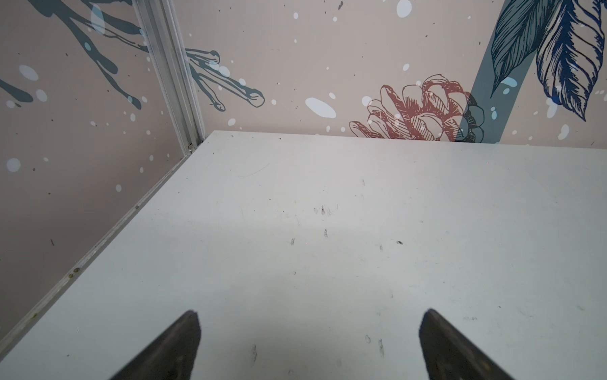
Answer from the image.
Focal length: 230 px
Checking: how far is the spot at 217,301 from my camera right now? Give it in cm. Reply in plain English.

Relative to the camera, the spot at 217,301 sits at a depth of 20.6 centimetres.

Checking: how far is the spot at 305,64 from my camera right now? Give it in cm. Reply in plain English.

Relative to the camera, the spot at 305,64 sits at a depth of 41.6 centimetres.

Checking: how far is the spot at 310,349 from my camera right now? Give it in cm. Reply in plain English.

Relative to the camera, the spot at 310,349 sits at a depth of 17.6 centimetres.

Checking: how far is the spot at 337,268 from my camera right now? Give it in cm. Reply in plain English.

Relative to the camera, the spot at 337,268 sits at a depth of 23.1 centimetres.

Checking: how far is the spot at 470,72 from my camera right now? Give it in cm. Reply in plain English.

Relative to the camera, the spot at 470,72 sits at a depth of 40.0 centimetres.

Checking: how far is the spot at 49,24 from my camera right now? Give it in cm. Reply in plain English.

Relative to the camera, the spot at 49,24 sits at a depth of 25.3 centimetres.

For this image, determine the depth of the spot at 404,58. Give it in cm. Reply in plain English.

Looking through the camera, the spot at 404,58 is about 39.9 centimetres away.

